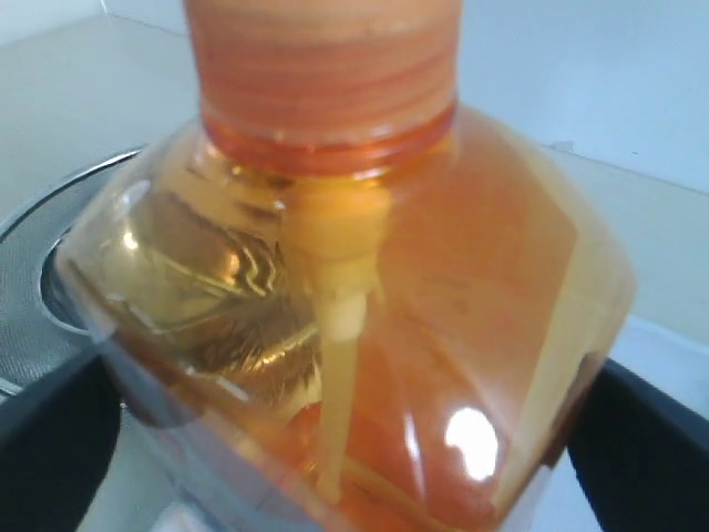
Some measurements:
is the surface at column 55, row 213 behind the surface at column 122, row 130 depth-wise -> No
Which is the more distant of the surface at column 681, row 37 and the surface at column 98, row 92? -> The surface at column 98, row 92
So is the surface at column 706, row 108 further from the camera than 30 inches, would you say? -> No
